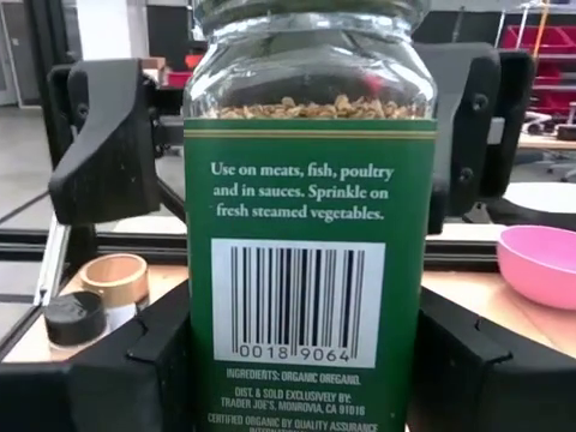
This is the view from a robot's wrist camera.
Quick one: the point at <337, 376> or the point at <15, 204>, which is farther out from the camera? the point at <15, 204>
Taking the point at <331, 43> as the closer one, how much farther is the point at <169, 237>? 21.5 inches
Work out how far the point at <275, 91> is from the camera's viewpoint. 2.6 inches
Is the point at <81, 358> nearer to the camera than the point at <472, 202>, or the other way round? the point at <81, 358>
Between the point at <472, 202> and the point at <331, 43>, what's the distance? 4.1 inches
